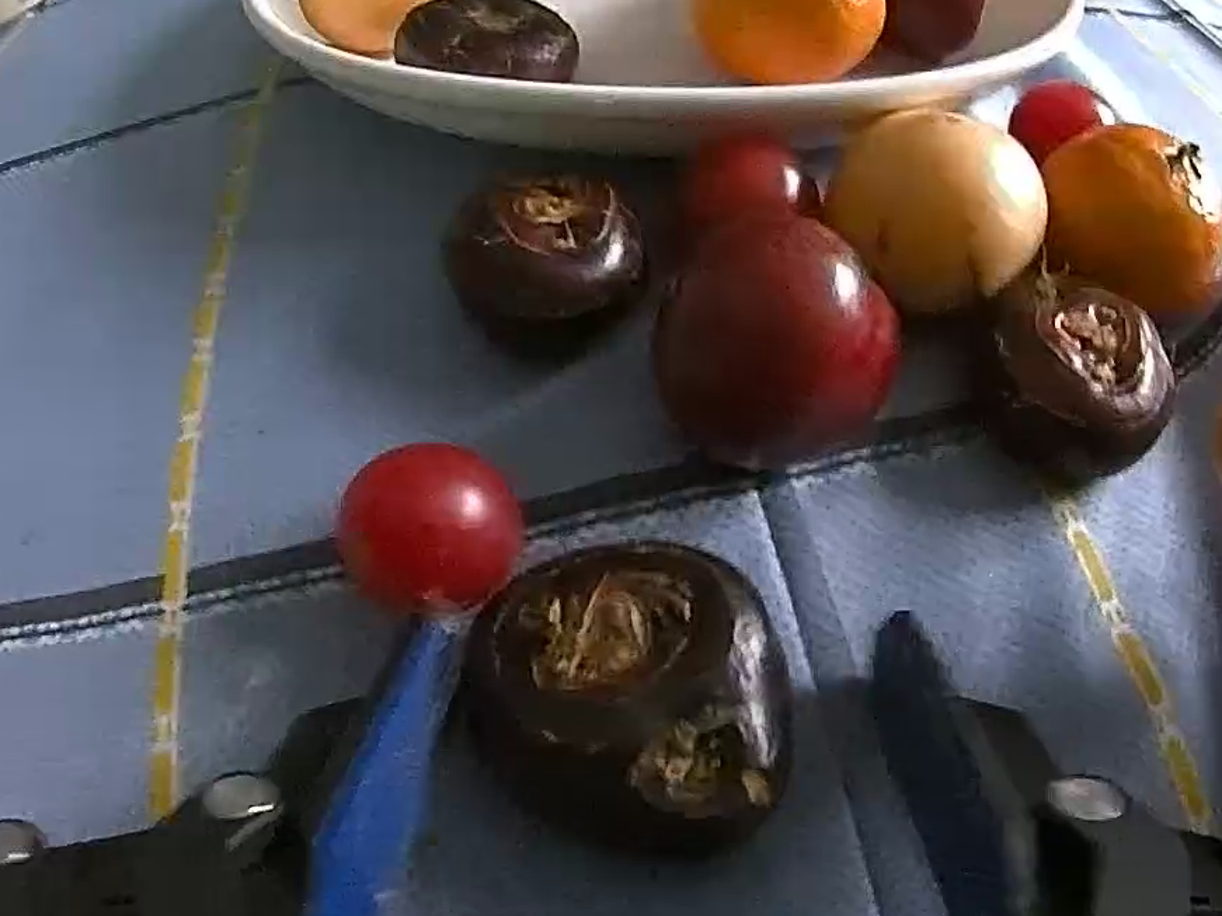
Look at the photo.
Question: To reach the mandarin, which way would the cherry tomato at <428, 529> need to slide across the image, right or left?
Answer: right

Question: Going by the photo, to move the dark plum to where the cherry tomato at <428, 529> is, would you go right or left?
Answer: left

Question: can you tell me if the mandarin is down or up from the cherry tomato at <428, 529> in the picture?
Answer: up

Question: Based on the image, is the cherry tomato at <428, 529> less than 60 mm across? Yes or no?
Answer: Yes

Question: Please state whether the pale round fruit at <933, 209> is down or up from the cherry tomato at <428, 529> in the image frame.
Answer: up

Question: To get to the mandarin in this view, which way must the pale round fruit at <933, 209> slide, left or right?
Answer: right

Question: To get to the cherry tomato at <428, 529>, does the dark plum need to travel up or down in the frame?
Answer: down

